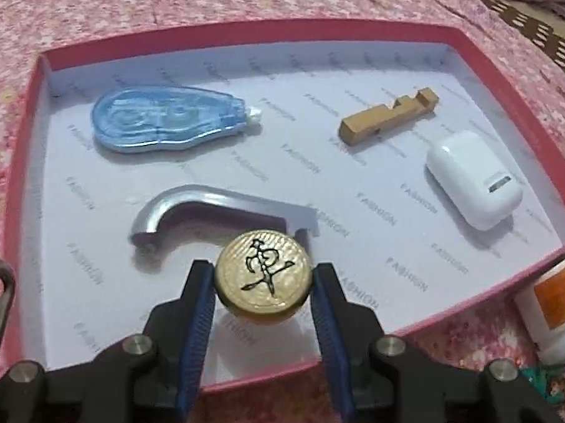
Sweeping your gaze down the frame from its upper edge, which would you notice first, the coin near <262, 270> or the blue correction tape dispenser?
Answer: the blue correction tape dispenser
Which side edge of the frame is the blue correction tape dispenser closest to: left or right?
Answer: left
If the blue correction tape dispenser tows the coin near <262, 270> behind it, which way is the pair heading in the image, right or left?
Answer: left
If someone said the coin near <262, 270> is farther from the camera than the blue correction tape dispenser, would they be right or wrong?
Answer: wrong
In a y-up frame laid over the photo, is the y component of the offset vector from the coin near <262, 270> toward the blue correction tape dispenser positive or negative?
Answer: positive
